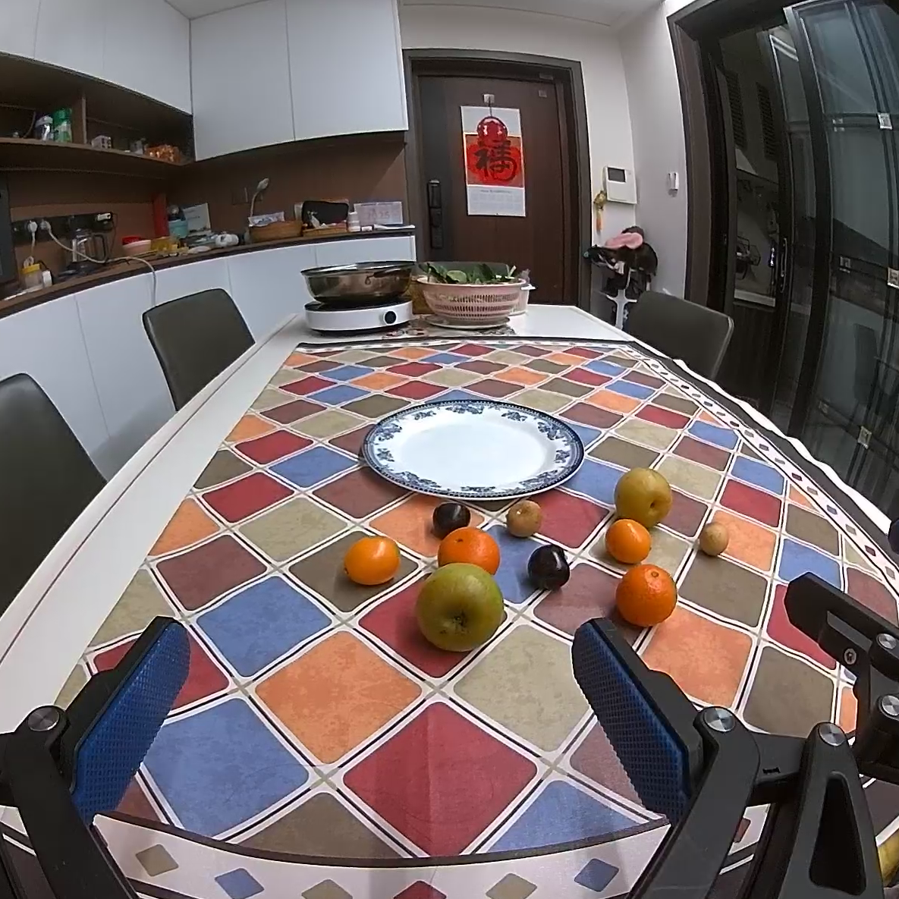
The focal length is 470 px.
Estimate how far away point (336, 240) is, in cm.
190.4
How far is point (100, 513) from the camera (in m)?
0.403
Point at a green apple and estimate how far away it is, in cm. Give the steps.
Position in the image: (460, 605)
Edge pixels: (427, 639), (491, 575)
Span in pixels = sqrt((491 - 427)^2 + (639 - 575)^2) = 91 px
Actual span ≈ 4.8 cm
Depth = focal length * actual span / span in pixels = 470 * 4.8 / 91 = 24.8 cm
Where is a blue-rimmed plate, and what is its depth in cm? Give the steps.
Position in the image: (485, 451)
Edge pixels: (362, 449), (583, 449)
Span in pixels = 583 - 362 = 221 px
Actual span ≈ 21.6 cm
Depth = focal length * actual span / span in pixels = 470 * 21.6 / 221 = 45.9 cm
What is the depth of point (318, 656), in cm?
25.4
